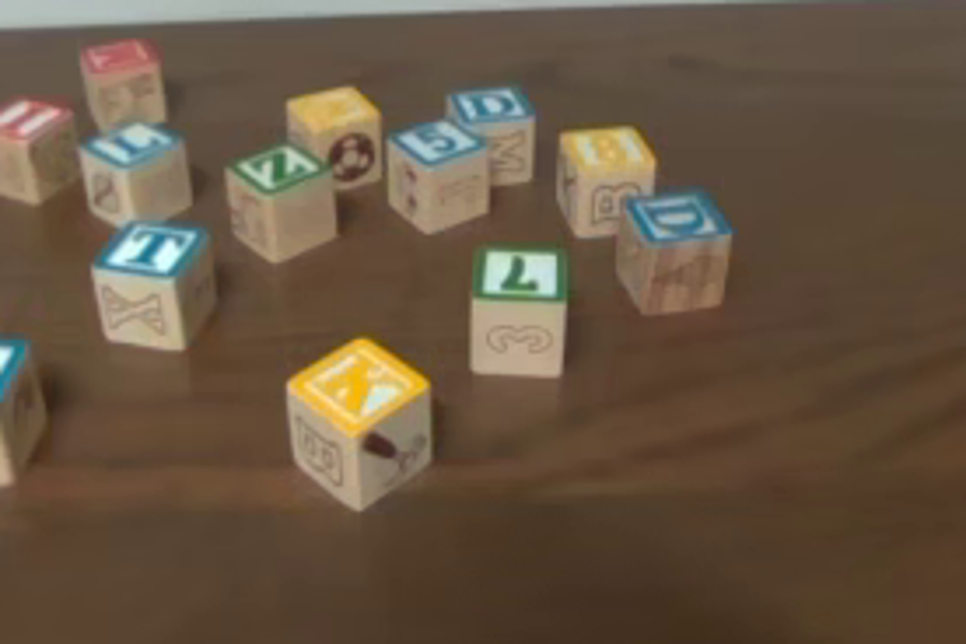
Question: Estimate the plain-sided cube near <355, 397>'s real width, not how big it looks in the image.
1) 7.4 cm 2) 4.6 cm
Answer: 2

Question: What distance is the plain-sided cube near <355, 397> from the camera at?
1) 55.9 cm 2) 31.3 cm
Answer: 2

